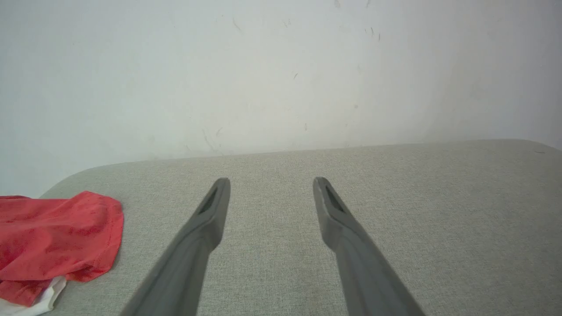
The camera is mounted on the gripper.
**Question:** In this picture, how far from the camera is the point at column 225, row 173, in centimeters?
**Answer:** about 37.7 cm

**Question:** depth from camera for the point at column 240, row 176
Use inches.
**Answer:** about 14.4 in

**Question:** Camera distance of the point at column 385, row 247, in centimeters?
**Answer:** about 23.1 cm

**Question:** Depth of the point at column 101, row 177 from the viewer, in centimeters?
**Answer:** about 40.3 cm

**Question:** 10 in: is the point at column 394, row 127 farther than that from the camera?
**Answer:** yes

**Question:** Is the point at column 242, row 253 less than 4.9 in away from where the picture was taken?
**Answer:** no

